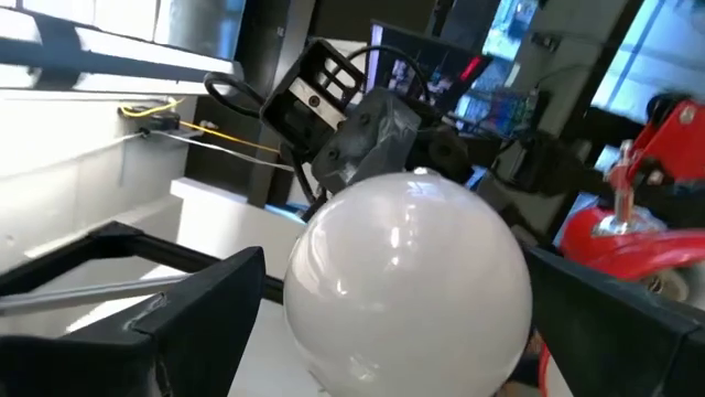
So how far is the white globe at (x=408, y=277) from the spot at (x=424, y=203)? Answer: approximately 1.8 centimetres
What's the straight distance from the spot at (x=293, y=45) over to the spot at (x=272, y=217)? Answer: approximately 157.3 centimetres
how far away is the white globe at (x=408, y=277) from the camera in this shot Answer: approximately 7.8 centimetres
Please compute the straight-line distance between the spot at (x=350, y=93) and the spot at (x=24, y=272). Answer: approximately 56.2 centimetres
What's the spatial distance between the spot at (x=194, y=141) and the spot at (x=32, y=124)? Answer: approximately 145.3 centimetres
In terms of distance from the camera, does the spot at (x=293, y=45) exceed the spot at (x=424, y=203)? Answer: yes
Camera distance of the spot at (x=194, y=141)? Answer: approximately 331.0 centimetres
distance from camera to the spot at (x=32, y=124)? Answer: approximately 187.8 centimetres
